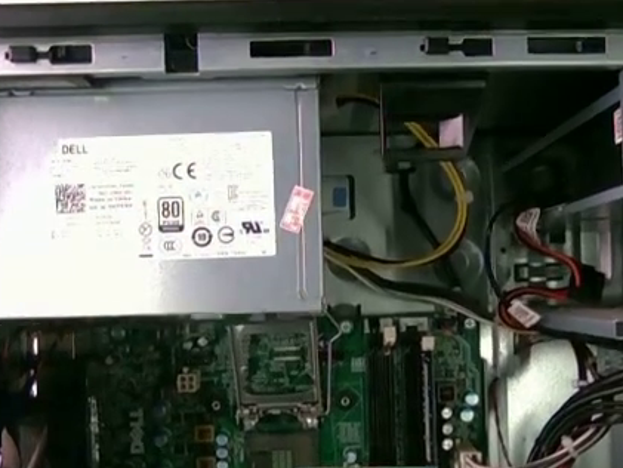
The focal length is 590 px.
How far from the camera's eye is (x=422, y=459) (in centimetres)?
32.1

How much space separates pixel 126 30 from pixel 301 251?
0.091 m

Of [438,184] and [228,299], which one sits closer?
[228,299]

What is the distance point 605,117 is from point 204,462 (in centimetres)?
26.7

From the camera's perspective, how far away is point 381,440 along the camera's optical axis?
32.7cm

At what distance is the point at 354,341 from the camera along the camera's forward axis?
0.339 m

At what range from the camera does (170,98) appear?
20.6 centimetres

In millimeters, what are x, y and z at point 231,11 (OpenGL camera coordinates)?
(-25, 71, -195)

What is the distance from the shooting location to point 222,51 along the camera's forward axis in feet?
0.651

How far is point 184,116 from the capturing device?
0.206 m

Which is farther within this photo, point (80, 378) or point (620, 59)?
point (80, 378)

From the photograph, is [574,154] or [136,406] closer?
[574,154]

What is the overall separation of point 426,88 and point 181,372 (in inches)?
8.60

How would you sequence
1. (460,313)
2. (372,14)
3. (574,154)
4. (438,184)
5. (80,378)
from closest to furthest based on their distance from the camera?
1. (372,14)
2. (574,154)
3. (80,378)
4. (460,313)
5. (438,184)

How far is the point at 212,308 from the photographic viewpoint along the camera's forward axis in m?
0.200

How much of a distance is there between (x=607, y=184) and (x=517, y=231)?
0.228ft

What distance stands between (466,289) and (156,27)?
0.232 m

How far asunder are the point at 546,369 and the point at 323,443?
14.4 centimetres

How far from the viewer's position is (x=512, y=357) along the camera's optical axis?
0.342 m

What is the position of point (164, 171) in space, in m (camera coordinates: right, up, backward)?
(-0.050, 0.021, -0.204)

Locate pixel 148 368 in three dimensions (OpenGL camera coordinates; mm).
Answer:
(-95, -78, -338)

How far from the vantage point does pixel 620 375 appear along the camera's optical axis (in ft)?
0.876

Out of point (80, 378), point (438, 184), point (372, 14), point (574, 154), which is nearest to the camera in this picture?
point (372, 14)
